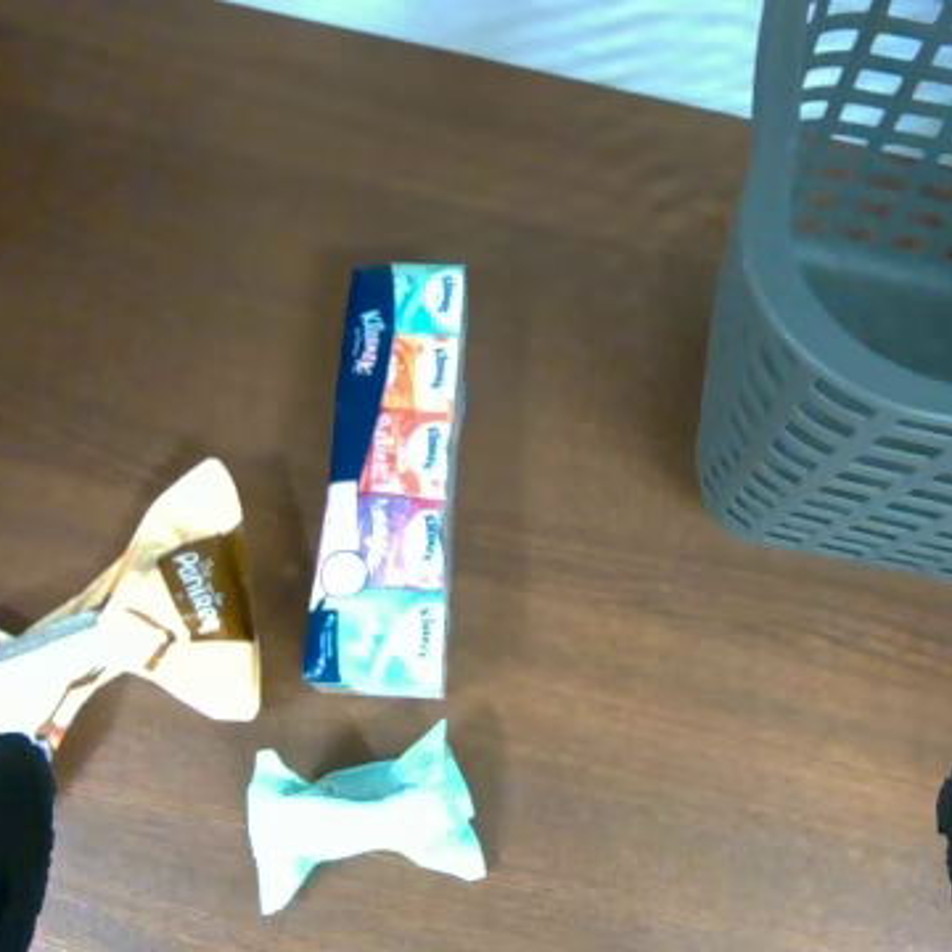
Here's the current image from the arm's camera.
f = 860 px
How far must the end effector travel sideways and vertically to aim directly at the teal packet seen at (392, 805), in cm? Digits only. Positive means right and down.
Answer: [-7.2, 26.8]
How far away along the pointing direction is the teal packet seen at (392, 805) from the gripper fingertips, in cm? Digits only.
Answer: 24.6
